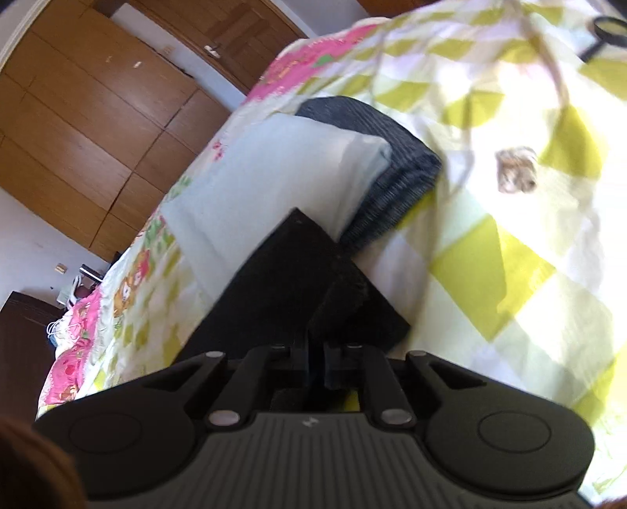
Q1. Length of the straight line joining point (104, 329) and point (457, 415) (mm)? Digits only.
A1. 1143

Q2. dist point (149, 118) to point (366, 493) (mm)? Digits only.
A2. 2453

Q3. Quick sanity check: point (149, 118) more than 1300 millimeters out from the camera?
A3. Yes.

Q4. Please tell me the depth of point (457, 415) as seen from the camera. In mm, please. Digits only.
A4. 55

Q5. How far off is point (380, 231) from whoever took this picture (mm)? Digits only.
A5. 219

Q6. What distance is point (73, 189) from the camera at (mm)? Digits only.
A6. 1783

